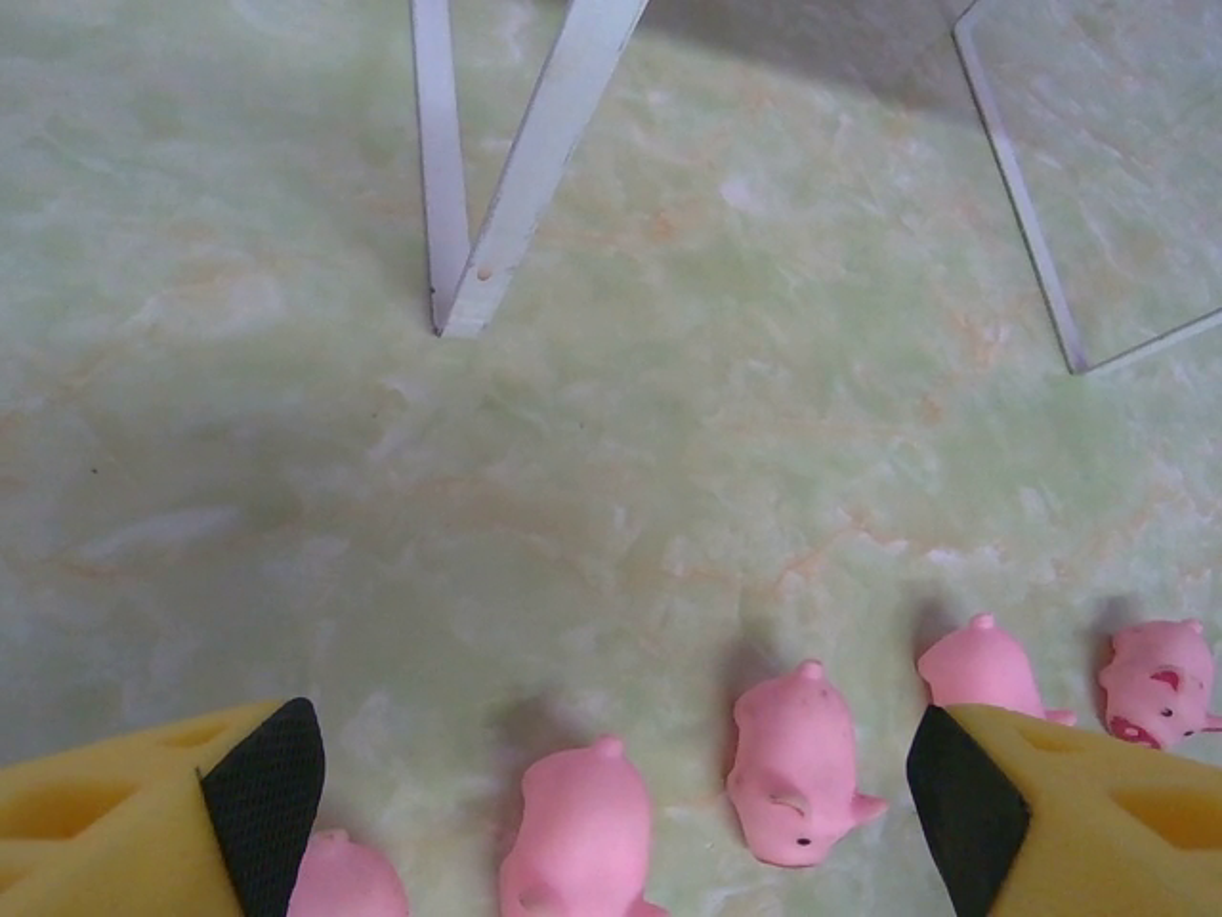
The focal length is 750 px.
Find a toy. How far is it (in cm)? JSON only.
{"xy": [791, 784], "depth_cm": 17.9}
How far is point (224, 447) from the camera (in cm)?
17.4
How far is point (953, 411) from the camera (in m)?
0.288
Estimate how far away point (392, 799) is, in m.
0.164
